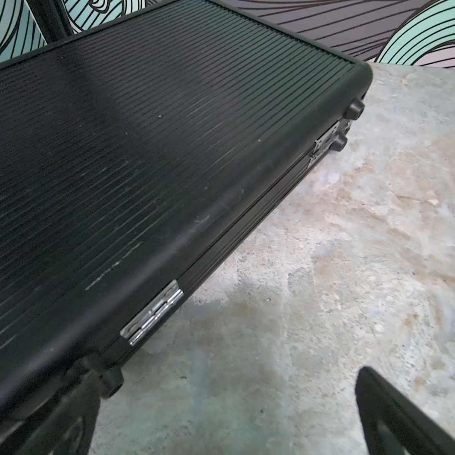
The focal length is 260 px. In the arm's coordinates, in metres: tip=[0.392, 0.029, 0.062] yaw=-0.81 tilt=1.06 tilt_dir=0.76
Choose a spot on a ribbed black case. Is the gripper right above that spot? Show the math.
Ribbed black case: pixel (103, 177)
Going straight down, the gripper lands at: (227, 389)
Error right in the image ≈ -0.067 m
Error up in the image ≈ 0.090 m
Image right, in the arm's axes = (cos(yaw), sin(yaw)) = (cos(-0.81), sin(-0.81)) = (0.689, -0.724)
Image up, in the arm's axes = (-sin(yaw), cos(yaw)) = (0.724, 0.689)
Move = error right × image right + error up × image up = -0.067 × (0.689, -0.724) + 0.090 × (0.724, 0.689) = (0.019, 0.111) m
Target = tip + move = (0.392, 0.029) + (0.019, 0.111) = (0.411, 0.140) m
Length of the move = √(0.019² + 0.111²) = 0.113 m
Lined up (within 0.02 m)? 0.113 ≥ 0.02, so no
